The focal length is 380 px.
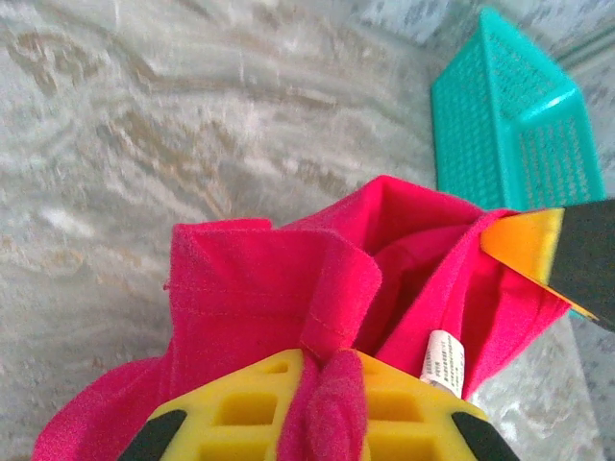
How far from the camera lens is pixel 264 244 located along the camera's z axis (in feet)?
0.356

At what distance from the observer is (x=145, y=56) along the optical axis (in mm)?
300

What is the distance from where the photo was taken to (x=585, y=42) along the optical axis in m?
0.598

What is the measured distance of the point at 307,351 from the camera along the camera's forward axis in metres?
0.087

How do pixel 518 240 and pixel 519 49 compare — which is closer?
pixel 518 240

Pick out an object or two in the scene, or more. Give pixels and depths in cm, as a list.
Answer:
- red t-shirt (259,288): 11.2 cm

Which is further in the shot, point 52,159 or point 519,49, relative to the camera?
point 519,49

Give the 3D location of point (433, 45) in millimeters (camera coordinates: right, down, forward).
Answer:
(184, -280, 565)

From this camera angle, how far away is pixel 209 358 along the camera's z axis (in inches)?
4.55

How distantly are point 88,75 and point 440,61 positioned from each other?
475 millimetres

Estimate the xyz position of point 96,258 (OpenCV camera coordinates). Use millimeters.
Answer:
(-143, 18, 247)

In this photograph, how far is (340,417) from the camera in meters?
0.061

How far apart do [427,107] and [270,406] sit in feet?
1.668

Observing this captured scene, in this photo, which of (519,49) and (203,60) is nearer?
(203,60)

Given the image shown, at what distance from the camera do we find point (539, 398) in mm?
495

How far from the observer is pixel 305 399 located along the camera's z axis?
0.067 meters

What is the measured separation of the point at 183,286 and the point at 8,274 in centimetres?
16.6

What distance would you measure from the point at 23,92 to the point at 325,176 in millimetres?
245
